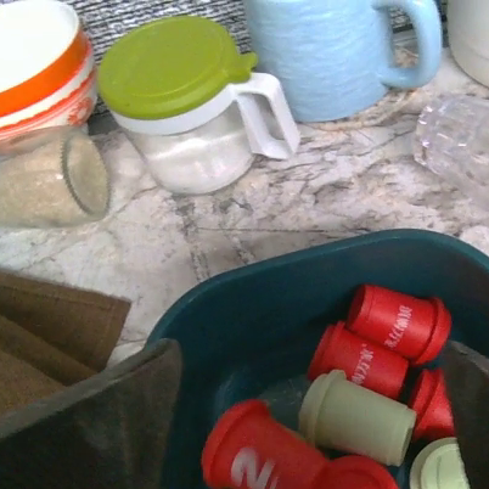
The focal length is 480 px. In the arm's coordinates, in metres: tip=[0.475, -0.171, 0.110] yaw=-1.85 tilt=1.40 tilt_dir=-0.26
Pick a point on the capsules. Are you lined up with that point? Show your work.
Capsules: pixel (352, 420)
Spot straight below the gripper: (314, 403)
Error right in the picture ≈ 0.015 m
Error up in the picture ≈ -0.007 m
Picture right, in the arm's axes = (cos(yaw), sin(yaw)) = (cos(-1.85), sin(-1.85)) = (-0.276, -0.961)
Picture up, in the arm's axes = (-sin(yaw), cos(yaw)) = (0.961, -0.276)
Move = error right · picture right + error up · picture up = 0.015 · (-0.276, -0.961) + (-0.007) · (0.961, -0.276) = (-0.011, -0.012) m
New position = tip + move = (0.475, -0.171) + (-0.011, -0.012) = (0.464, -0.183) m
Distance to move = √((-0.011)² + (-0.012)²) = 0.016 m
Lined up (within 0.02 m)? 0.016 < 0.02, so yes
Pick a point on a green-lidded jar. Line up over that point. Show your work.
Green-lidded jar: pixel (187, 97)
Spot straight below the gripper: (314, 403)
Error right in the picture ≈ -0.065 m
Error up in the picture ≈ 0.162 m
Picture right, in the arm's axes = (cos(yaw), sin(yaw)) = (cos(-1.85), sin(-1.85)) = (-0.276, -0.961)
Picture up, in the arm's axes = (-sin(yaw), cos(yaw)) = (0.961, -0.276)
Move = error right · picture right + error up · picture up = -0.065 · (-0.276, -0.961) + 0.162 · (0.961, -0.276) = (0.174, 0.018) m
New position = tip + move = (0.475, -0.171) + (0.174, 0.018) = (0.649, -0.153) m
Distance to move = √(0.174² + 0.018²) = 0.175 m
Lined up before moving (within 0.02 m)? 0.175 ≥ 0.02, so no
